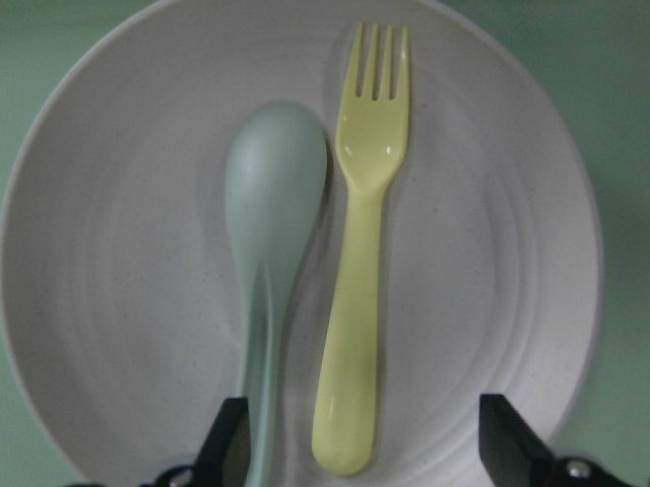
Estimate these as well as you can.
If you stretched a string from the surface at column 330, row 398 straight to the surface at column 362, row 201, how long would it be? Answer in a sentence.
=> The real-world distance between the surface at column 330, row 398 and the surface at column 362, row 201 is approximately 7.2 cm.
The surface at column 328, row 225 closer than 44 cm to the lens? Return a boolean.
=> True
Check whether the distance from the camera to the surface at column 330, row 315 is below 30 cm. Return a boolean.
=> True
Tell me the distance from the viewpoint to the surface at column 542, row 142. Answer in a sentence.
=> Looking through the camera, the surface at column 542, row 142 is about 15.6 cm away.
